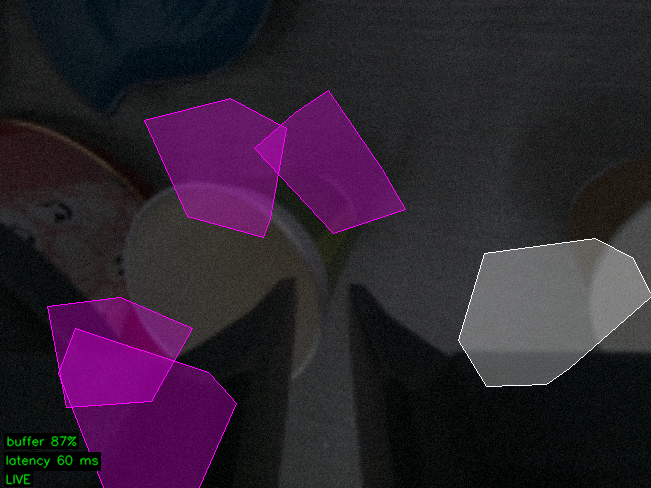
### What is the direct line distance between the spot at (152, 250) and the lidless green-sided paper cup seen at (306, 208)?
Approximately 2.7 inches

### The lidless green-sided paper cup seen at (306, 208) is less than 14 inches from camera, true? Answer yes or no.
Yes

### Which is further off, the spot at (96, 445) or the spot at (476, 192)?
The spot at (476, 192)

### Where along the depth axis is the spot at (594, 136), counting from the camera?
Approximately 7.6 inches

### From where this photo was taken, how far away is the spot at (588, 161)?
Approximately 7.8 inches

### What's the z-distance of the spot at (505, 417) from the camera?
Approximately 1.2 inches

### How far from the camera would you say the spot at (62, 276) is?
Approximately 3.5 inches

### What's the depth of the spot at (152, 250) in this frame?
Approximately 6.6 inches

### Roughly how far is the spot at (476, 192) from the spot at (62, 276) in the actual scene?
Approximately 7.7 inches

